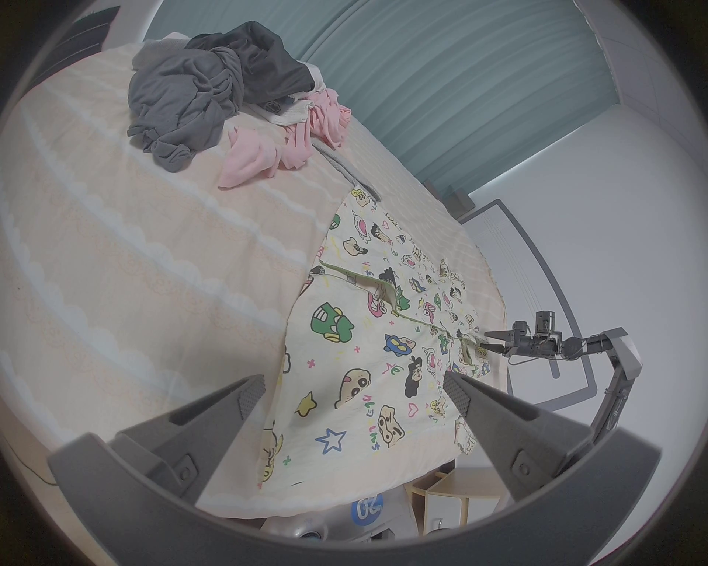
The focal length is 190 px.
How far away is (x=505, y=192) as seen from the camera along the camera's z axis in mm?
1264

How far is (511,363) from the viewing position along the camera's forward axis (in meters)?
0.76

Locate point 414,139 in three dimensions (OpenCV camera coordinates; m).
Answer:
(0.472, -1.092, 1.210)

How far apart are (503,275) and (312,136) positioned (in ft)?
4.35

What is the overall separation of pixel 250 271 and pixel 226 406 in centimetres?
12.8

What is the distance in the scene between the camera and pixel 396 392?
21.6cm

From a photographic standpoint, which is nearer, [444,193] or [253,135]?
[253,135]

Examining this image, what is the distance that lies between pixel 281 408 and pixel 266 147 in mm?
268

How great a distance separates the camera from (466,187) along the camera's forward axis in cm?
155.1

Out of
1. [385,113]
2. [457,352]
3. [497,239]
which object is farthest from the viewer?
[497,239]

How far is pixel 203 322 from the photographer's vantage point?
0.387 ft

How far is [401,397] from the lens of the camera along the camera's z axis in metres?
0.22

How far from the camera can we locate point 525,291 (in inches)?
36.23

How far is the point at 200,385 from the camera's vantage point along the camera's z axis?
98 millimetres

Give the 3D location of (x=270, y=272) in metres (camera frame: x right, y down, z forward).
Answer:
(-0.080, -0.009, 0.177)

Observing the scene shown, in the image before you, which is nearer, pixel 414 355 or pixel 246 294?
pixel 246 294

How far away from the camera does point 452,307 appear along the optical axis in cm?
49.6

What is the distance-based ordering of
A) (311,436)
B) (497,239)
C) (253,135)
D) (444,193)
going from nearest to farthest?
(311,436), (253,135), (497,239), (444,193)

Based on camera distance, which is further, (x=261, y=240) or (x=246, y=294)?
(x=261, y=240)

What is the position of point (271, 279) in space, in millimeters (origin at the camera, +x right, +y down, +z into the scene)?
(-78, -3, 175)

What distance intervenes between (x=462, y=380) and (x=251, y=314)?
0.510 feet

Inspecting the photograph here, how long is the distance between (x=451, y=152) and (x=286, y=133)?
1.58m

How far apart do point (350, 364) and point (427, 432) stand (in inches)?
7.31
